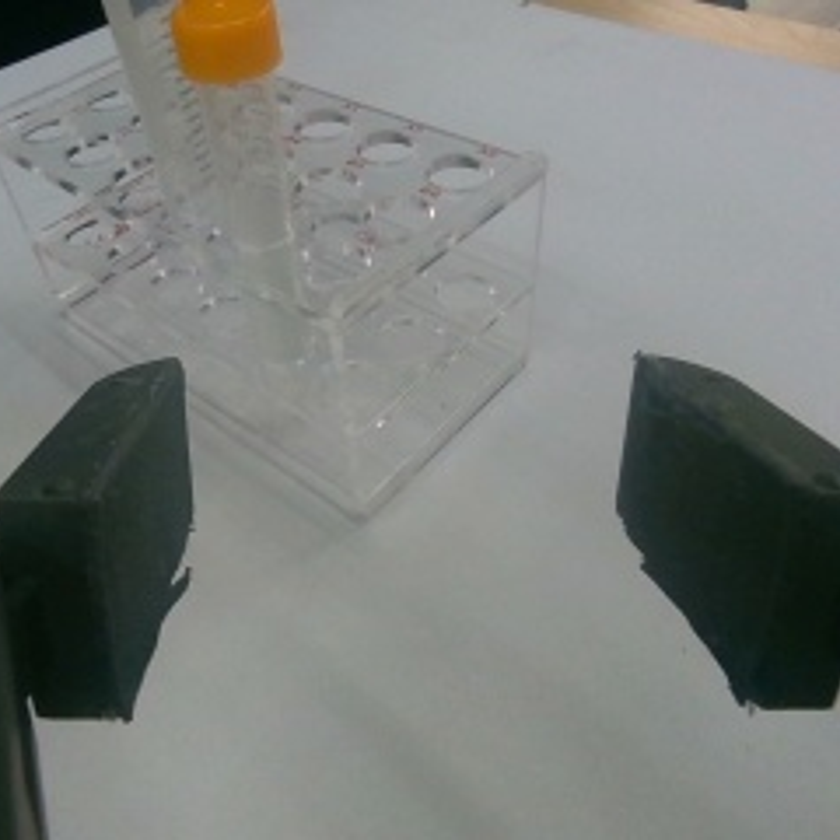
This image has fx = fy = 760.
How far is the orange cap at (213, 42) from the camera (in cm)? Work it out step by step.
Real size ~ 1.9 cm
Edge pixels: (176, 42), (278, 42)
Size in the image = 278 - 176 = 102 px
Distance = focal length * real size / size in the image = 760 * 1.9 / 102 = 14.2 cm
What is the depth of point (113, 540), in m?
0.075
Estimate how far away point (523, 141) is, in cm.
34.0
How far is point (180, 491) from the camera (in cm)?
9.6
